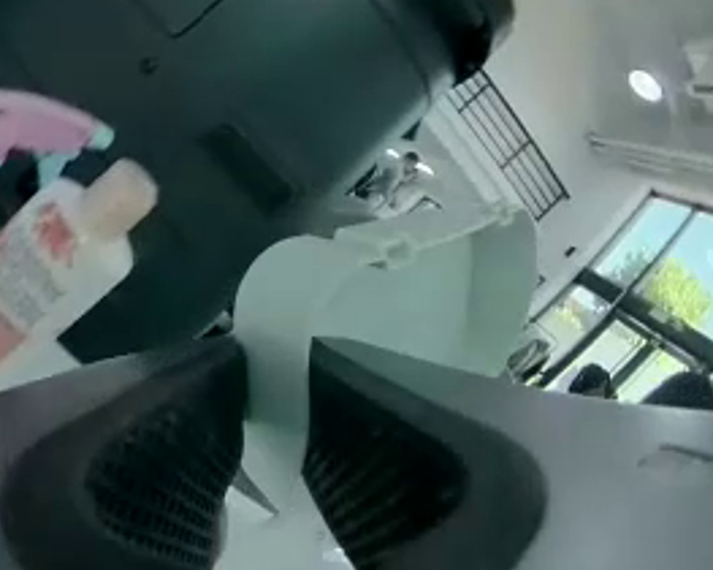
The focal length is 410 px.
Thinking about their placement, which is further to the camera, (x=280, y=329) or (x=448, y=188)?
(x=448, y=188)

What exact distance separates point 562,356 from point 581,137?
3.217 meters

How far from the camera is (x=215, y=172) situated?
0.376m

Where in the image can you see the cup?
(410, 283)

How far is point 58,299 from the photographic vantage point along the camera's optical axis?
0.180 metres

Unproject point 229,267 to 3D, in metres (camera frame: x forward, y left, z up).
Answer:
(0.442, 0.138, 0.015)

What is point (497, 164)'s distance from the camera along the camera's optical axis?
585.9 centimetres

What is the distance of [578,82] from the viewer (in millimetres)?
5316

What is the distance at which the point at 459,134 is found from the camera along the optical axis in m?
5.450

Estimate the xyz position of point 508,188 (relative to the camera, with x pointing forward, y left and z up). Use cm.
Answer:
(605.7, -230.7, 132.8)

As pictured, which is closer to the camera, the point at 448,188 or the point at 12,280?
the point at 12,280

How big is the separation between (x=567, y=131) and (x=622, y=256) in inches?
77.74

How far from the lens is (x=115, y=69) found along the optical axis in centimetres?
29.1

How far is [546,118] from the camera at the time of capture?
5.591 meters

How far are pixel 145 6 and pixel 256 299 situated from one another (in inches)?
13.25

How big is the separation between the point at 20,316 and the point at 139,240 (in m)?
0.217

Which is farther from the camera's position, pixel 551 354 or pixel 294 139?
pixel 551 354

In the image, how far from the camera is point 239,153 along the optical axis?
0.375 metres
